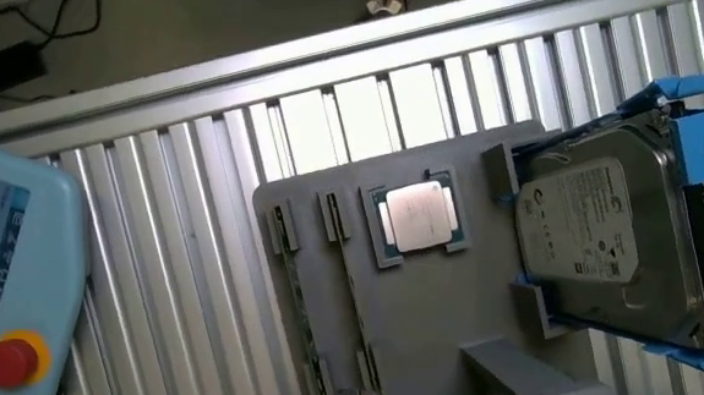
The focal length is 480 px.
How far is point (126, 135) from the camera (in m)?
0.344
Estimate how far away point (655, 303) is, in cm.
21.0
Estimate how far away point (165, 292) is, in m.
0.348
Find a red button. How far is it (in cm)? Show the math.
Pixel: (10, 361)
Edge pixels: (8, 340), (8, 388)
Size in the image = 388 - 340 = 48 px
Actual size ≈ 3.0 cm
Depth = focal length × actual size / size in the image = 480 × 3.0 / 48 = 30.0 cm
